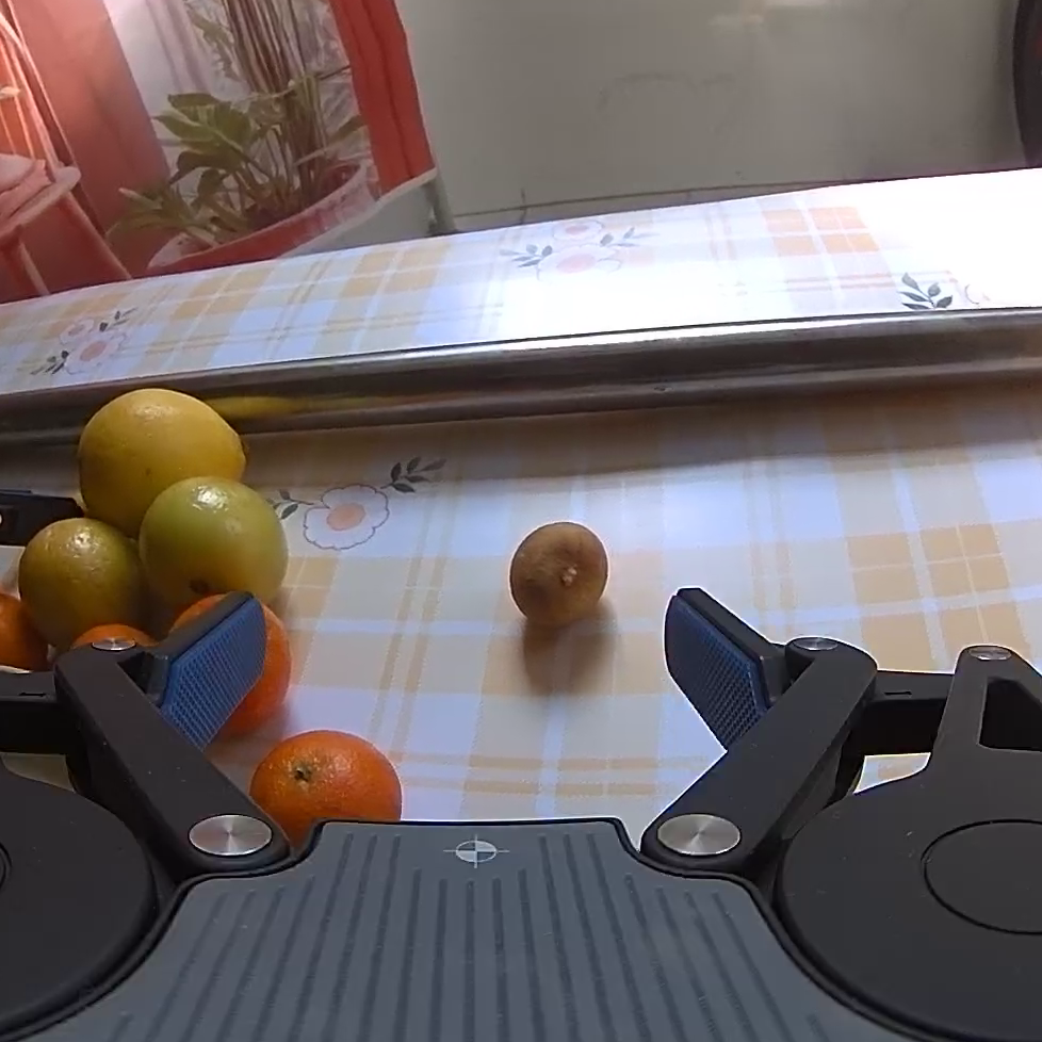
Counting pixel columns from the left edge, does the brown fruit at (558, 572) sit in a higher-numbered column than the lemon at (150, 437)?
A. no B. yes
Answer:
B
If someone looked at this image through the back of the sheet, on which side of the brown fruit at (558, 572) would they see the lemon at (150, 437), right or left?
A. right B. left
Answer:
A
